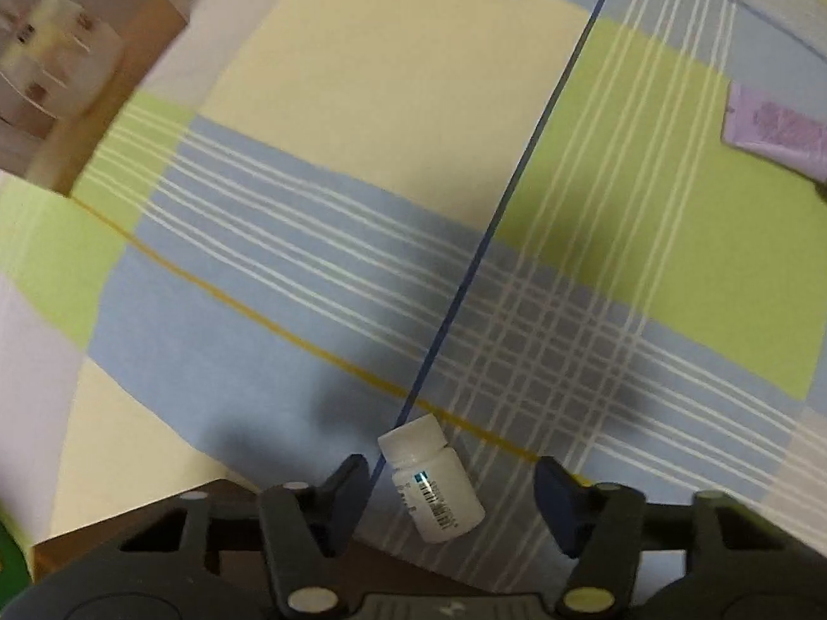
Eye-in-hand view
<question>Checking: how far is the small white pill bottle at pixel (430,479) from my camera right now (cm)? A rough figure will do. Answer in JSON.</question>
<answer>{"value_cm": 16}</answer>
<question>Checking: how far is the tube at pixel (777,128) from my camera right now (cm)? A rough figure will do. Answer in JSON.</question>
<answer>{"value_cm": 17}</answer>
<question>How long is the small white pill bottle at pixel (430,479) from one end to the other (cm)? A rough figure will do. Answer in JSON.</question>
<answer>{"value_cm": 5}</answer>
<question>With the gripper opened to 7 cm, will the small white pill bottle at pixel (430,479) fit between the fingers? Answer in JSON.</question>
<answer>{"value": true}</answer>
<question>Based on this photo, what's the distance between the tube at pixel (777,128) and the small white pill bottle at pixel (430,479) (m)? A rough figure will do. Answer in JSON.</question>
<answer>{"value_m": 0.23}</answer>
